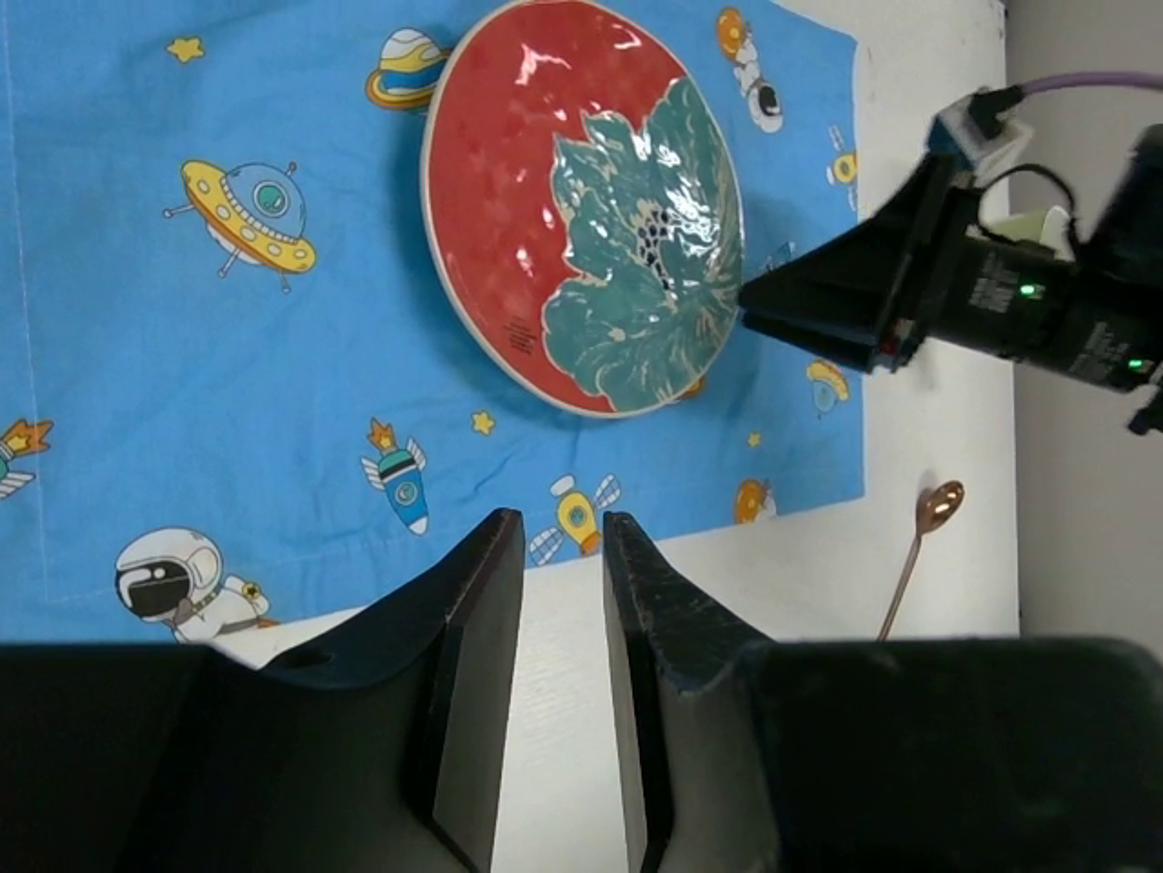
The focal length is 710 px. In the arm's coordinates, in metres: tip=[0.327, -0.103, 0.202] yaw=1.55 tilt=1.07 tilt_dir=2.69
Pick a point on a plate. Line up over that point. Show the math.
Plate: pixel (584, 217)
Where the gripper would land: (301, 498)
Error right in the image ≈ 0.142 m
Error up in the image ≈ 0.146 m
Image right, in the arm's axes = (cos(yaw), sin(yaw)) = (cos(1.55), sin(1.55)) = (0.021, 1.000)
Image up, in the arm's axes = (-sin(yaw), cos(yaw)) = (-1.000, 0.021)
Move = error right × image right + error up × image up = 0.142 × (0.021, 1.000) + 0.146 × (-1.000, 0.021) = (-0.143, 0.145) m
Target = tip + move = (0.327, -0.103) + (-0.143, 0.145) = (0.184, 0.042) m
Length of the move = √((-0.143)² + 0.145²) = 0.204 m
Lined up before moving (within 0.02 m)? 0.204 ≥ 0.02, so no
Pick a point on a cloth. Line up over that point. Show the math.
Cloth: pixel (251, 395)
Where the gripper would land: (301, 498)
Error right in the image ≈ -0.021 m
Error up in the image ≈ 0.043 m
Image right, in the arm's axes = (cos(yaw), sin(yaw)) = (cos(1.55), sin(1.55)) = (0.021, 1.000)
Image up, in the arm's axes = (-sin(yaw), cos(yaw)) = (-1.000, 0.021)
Move = error right × image right + error up × image up = -0.021 × (0.021, 1.000) + 0.043 × (-1.000, 0.021) = (-0.043, -0.020) m
Target = tip + move = (0.327, -0.103) + (-0.043, -0.020) = (0.284, -0.123) m
Length of the move = √((-0.043)² + (-0.020)²) = 0.047 m
Lined up before moving (within 0.02 m)? 0.047 ≥ 0.02, so no
